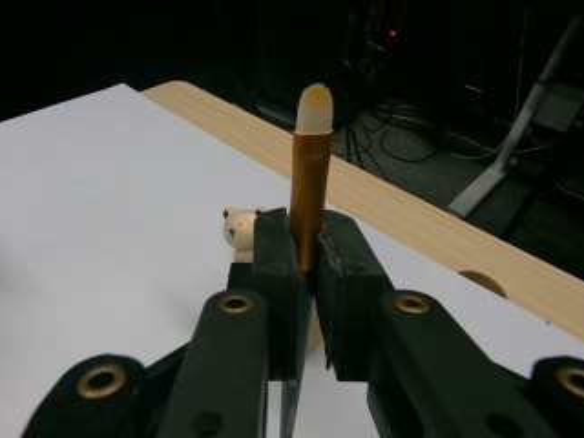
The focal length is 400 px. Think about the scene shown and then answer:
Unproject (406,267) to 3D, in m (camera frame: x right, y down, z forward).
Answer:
(0.100, 0.043, 0.357)

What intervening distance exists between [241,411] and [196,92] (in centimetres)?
63.7

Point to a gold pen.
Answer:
[311, 187]

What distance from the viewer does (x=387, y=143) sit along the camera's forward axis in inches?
70.60

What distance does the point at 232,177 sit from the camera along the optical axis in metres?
0.437

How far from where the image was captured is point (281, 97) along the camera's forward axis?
172.0 centimetres

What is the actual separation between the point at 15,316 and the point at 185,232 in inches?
5.89

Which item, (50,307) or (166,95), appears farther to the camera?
(166,95)

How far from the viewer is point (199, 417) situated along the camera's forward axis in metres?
0.045

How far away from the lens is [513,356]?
299 mm

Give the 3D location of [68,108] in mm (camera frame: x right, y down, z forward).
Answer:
(-305, -151, 521)

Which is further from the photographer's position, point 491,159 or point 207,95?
point 491,159

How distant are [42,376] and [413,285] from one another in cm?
28.8

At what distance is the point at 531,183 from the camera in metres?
1.617

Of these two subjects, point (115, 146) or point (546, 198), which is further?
point (546, 198)

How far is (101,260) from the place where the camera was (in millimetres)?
336

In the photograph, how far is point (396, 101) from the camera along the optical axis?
6.850ft

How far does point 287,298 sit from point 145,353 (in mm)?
243
